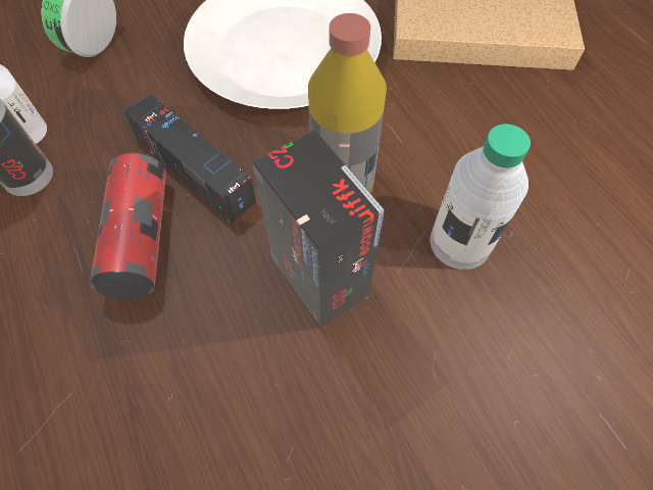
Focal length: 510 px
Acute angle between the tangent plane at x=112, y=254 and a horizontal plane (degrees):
4
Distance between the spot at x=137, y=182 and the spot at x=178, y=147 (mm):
55
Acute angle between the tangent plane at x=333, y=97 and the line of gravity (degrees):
27
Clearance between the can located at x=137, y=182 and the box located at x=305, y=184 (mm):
102
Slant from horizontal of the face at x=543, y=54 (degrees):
90
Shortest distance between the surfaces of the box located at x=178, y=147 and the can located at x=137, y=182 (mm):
10
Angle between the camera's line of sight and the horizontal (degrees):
62
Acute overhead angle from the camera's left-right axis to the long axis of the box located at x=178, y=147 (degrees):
43
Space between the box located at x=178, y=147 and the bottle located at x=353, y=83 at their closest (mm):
60
